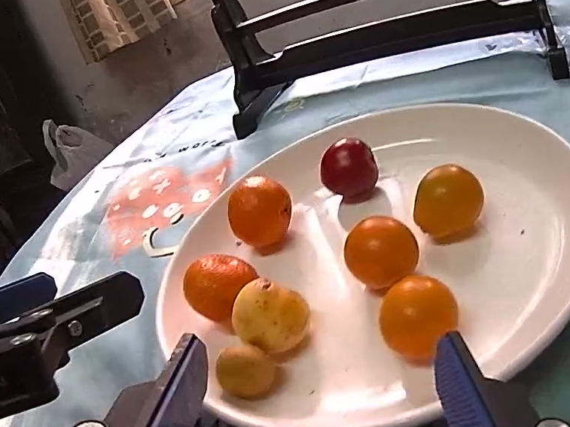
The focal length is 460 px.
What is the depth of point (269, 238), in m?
0.299
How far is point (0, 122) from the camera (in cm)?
139.8
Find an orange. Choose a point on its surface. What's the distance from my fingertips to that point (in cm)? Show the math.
Where the fingertips would meet: pixel (328, 352), depth: about 12.9 cm
Orange: pixel (382, 247), depth: about 22.8 cm
Forward = object depth - fingertip depth = 22.8 - 12.9 = 9.9 cm
Right of the fingertips: about 2.7 cm
Down from the fingertips: about -2.5 cm
Straight-line distance = sqrt(forward^2 + right^2 + down^2) = sqrt(9.9^2 + 2.7^2 + (-2.5)^2) = 10.6 cm
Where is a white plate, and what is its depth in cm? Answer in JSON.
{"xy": [519, 274], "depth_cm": 21.7}
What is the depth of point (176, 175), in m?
0.468
